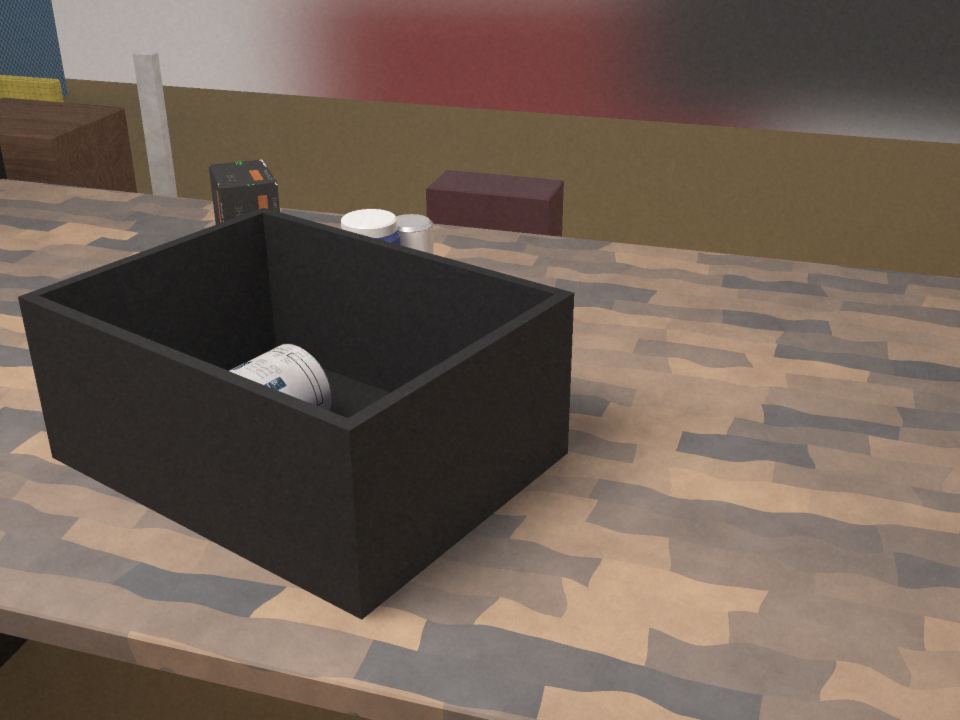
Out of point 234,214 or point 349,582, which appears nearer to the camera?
point 349,582

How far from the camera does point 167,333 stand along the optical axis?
1.11 metres

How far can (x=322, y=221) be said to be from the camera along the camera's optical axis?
1646 mm

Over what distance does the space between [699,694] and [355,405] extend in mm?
501

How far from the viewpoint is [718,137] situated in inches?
205.24

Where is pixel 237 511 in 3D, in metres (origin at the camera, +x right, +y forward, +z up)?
(-0.199, 0.885, -0.124)

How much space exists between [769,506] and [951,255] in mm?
3230

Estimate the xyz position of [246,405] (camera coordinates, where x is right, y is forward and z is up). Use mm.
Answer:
(-178, 822, -35)

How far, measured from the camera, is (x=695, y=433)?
1.08m

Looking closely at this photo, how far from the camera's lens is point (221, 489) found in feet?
2.91

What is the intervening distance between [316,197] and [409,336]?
135.06 inches

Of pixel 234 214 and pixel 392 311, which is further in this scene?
pixel 234 214

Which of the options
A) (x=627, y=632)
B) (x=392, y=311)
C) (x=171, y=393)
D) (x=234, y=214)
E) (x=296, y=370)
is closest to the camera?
(x=627, y=632)

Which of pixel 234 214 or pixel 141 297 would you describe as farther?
pixel 234 214

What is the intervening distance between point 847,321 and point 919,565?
485 mm

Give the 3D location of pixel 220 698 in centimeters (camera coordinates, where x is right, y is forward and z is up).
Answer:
(-46.4, 193.2, -60.5)

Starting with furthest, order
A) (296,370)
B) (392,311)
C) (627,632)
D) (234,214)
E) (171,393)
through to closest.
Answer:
(234,214) → (392,311) → (296,370) → (171,393) → (627,632)

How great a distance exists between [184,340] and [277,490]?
348mm

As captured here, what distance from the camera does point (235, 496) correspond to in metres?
0.88

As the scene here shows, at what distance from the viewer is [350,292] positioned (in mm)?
1134

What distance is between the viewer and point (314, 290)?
3.828 ft

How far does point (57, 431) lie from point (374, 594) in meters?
0.38

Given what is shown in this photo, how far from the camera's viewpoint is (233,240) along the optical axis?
114.6cm
